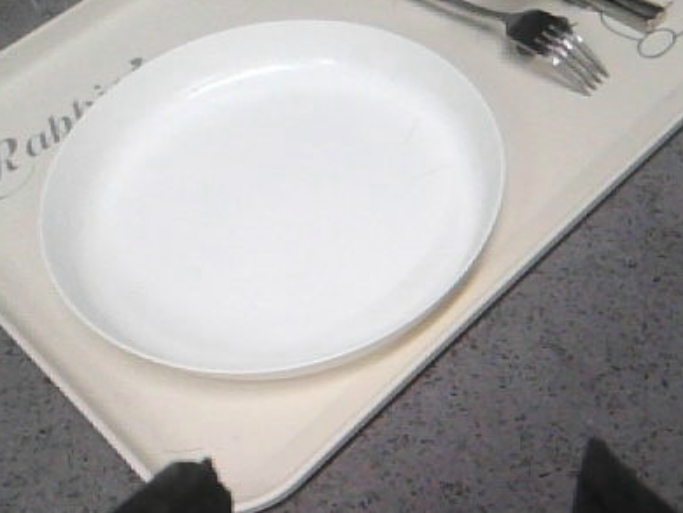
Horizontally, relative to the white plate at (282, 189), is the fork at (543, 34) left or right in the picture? right
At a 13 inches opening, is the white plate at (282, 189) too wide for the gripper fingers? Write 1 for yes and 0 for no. 0
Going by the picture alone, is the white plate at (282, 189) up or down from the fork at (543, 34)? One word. down
